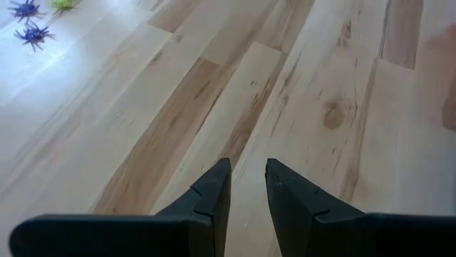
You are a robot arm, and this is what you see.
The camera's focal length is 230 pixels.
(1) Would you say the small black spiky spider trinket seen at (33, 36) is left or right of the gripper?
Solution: Left.
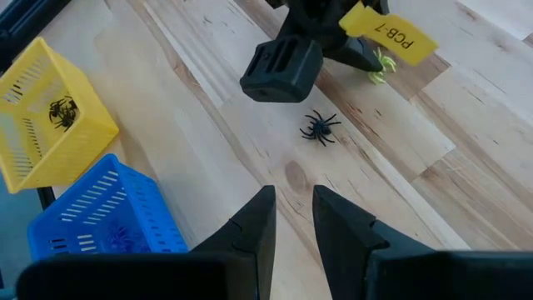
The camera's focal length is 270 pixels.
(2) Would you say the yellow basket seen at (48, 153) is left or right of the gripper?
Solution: Left.
